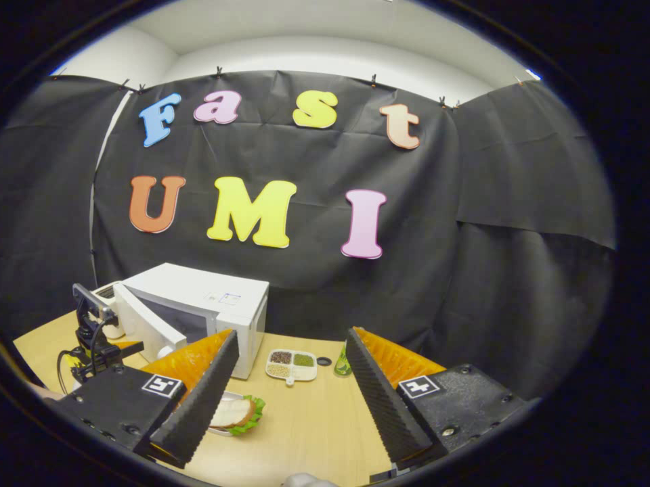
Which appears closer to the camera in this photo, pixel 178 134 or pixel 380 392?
pixel 380 392

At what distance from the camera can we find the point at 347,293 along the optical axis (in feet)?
2.894

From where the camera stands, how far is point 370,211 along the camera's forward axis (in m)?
0.856

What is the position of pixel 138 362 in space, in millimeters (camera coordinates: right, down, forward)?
(-514, 396, 351)

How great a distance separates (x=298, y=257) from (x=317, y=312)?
0.933 feet

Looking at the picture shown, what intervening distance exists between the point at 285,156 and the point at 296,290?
0.640 m

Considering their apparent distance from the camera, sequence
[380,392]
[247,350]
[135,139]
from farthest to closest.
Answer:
[135,139] → [247,350] → [380,392]

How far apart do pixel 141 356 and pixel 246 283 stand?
460 millimetres

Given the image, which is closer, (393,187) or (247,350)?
(247,350)

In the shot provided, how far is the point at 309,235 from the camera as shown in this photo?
0.868 meters

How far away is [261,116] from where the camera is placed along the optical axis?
0.790 meters

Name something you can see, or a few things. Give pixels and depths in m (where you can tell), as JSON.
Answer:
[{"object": "sandwich", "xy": [237, 411]}, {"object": "microwave", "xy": [203, 304], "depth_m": 0.458}]

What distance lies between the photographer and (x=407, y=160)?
2.730ft

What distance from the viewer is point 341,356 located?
0.553 meters

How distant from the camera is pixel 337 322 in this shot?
35.19 inches

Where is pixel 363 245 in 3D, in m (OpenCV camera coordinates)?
(0.158, 0.007, 0.865)

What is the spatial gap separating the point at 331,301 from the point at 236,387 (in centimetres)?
54.9

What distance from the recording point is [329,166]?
0.851 m
